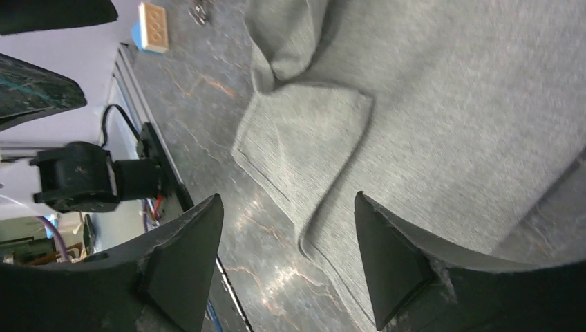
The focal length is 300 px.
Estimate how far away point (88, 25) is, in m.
0.197
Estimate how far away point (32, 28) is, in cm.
19.2
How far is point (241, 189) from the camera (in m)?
0.337
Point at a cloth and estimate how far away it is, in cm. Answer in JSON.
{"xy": [460, 69], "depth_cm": 17.7}
